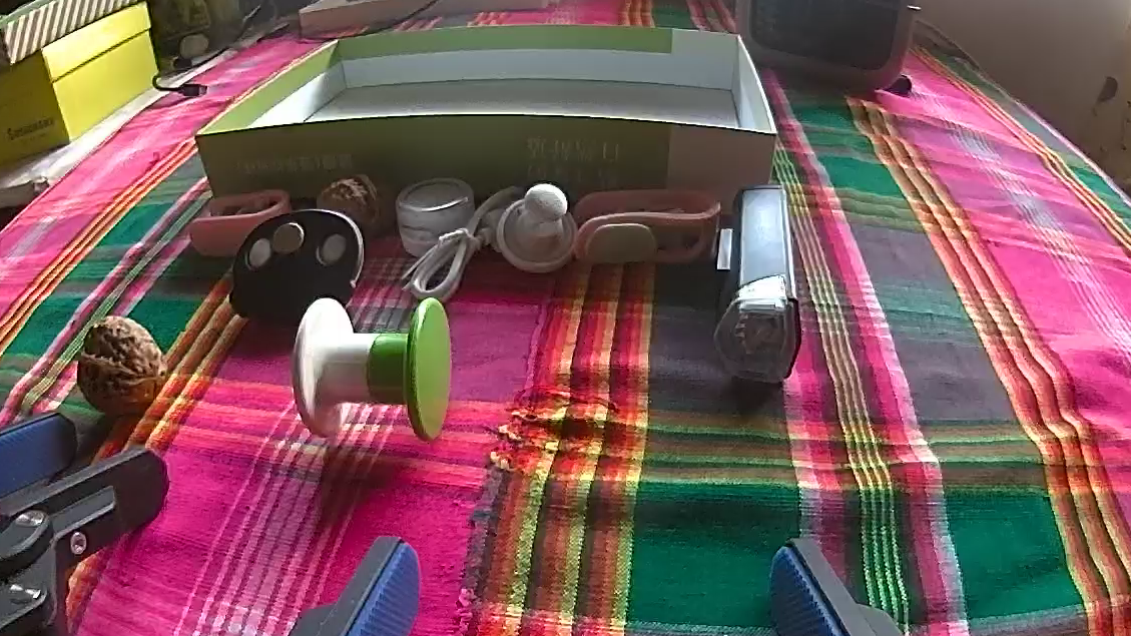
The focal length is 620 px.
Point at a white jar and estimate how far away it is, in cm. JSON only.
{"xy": [434, 211], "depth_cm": 19.1}
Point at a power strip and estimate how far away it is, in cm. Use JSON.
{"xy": [424, 1], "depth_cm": 48.4}
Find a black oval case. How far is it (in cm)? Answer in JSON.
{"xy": [299, 261], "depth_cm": 17.4}
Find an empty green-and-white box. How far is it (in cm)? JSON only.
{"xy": [494, 121], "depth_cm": 20.0}
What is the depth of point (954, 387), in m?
0.160
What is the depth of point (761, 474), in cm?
13.8
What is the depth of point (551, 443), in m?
0.147
